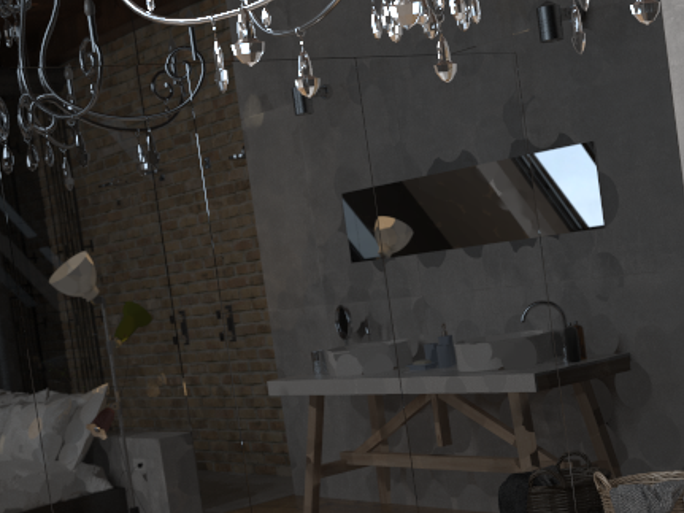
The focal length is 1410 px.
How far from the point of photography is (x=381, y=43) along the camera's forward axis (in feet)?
16.0

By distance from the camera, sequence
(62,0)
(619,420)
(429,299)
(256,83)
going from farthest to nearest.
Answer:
(619,420)
(429,299)
(256,83)
(62,0)

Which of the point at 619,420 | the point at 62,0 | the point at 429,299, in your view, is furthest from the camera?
the point at 619,420

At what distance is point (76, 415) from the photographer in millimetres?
4093

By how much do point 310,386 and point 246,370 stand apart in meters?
0.25

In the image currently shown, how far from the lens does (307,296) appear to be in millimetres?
4610

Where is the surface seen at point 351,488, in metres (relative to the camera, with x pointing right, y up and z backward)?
(0.03, -0.77, -4.65)

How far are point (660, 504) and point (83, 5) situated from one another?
2.57 m

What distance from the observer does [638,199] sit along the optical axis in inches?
220

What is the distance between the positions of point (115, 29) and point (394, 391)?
1.51 meters

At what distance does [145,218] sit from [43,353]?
1.73 feet

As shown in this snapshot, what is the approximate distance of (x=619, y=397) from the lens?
5429 millimetres

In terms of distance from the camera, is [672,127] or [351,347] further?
[672,127]

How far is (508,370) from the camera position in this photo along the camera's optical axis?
5.10 meters

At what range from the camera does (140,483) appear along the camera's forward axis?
13.8 ft

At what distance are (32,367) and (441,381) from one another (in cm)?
153

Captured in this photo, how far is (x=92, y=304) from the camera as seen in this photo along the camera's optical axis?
4.16 m

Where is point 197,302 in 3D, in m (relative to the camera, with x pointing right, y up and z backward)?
(-0.45, -0.14, -4.37)

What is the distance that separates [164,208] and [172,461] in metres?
0.77

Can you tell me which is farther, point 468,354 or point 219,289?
point 468,354

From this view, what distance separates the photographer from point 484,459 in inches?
197

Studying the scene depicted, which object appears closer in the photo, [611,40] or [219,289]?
[219,289]

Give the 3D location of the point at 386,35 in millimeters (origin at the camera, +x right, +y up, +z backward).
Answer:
(153, 754, -4897)
